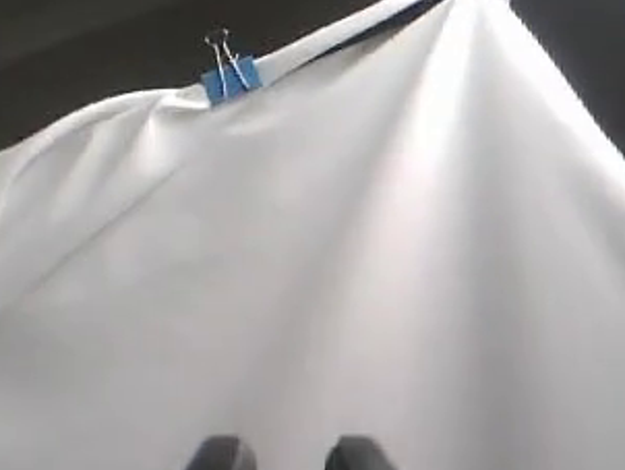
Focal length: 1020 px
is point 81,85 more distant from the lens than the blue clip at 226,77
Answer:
yes
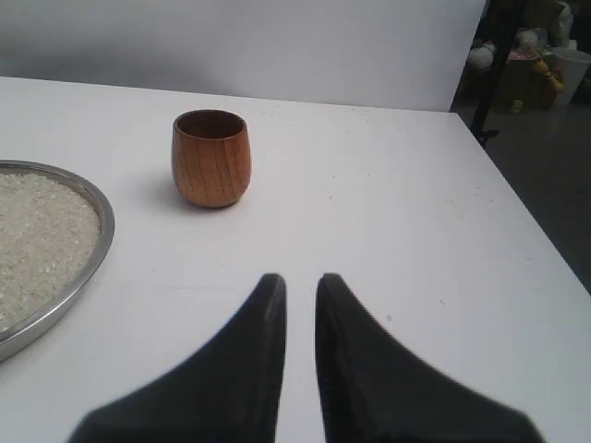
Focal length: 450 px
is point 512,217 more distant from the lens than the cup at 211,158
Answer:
yes
